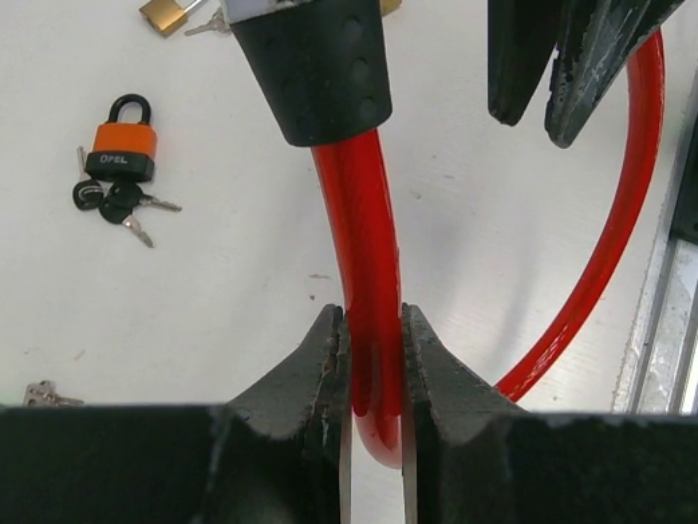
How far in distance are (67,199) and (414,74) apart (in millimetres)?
293

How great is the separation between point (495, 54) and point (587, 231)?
30.7 cm

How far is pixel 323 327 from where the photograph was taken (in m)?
0.12

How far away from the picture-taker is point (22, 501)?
32mm

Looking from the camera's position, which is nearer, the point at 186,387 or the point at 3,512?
the point at 3,512

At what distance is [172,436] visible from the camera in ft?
0.11

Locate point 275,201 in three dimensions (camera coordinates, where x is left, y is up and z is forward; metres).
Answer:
(0.056, 0.047, 0.410)

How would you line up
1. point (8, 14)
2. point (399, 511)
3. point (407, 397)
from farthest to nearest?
point (8, 14), point (399, 511), point (407, 397)

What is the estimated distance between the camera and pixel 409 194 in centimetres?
40.8

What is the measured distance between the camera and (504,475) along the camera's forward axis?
0.04 m

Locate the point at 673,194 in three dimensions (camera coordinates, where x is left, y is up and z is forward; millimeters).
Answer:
(-260, 54, 402)

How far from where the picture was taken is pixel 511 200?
0.41 meters

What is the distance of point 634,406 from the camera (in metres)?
0.37

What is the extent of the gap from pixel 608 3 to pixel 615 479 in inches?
4.29

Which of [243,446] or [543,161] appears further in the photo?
[543,161]

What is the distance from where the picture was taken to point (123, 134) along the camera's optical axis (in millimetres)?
404

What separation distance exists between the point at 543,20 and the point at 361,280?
0.08 meters

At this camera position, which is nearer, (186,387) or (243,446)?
(243,446)

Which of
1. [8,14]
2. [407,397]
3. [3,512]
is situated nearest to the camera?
[3,512]

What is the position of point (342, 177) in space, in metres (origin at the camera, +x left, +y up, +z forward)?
(0.001, 0.015, 0.092)

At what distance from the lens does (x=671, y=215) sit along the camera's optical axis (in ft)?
1.31

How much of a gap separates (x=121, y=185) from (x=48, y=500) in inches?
16.24
